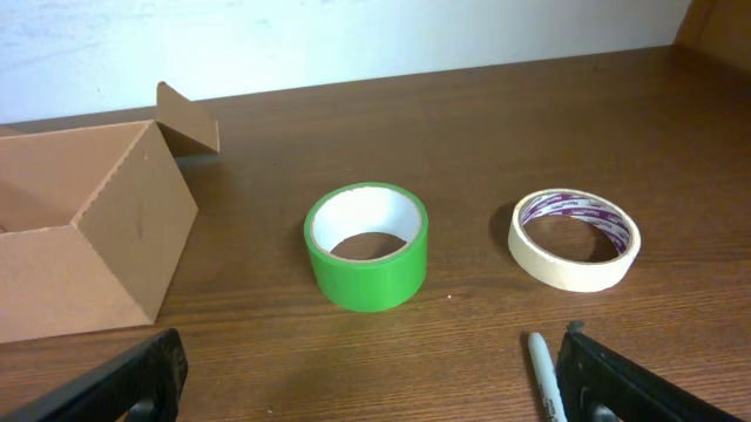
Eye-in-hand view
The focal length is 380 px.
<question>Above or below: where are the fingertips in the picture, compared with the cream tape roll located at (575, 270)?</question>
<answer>below</answer>
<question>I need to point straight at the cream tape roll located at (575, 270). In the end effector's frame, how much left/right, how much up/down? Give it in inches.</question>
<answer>right 5.6 inches; down 3.1 inches</answer>
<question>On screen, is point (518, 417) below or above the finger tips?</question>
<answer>below</answer>
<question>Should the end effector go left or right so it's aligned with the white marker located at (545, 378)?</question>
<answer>right</answer>
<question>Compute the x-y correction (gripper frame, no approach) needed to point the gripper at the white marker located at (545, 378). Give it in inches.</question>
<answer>right 4.1 inches; down 4.5 inches</answer>
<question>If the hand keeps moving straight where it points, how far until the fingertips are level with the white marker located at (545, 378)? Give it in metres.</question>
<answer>0.094 metres</answer>
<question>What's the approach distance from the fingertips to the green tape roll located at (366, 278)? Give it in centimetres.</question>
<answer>13.8 centimetres</answer>
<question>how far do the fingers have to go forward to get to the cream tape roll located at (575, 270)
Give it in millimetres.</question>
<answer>153 millimetres</answer>
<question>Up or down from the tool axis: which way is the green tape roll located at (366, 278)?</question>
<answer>down</answer>
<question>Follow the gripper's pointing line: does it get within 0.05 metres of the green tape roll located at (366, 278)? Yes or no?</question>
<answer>no</answer>
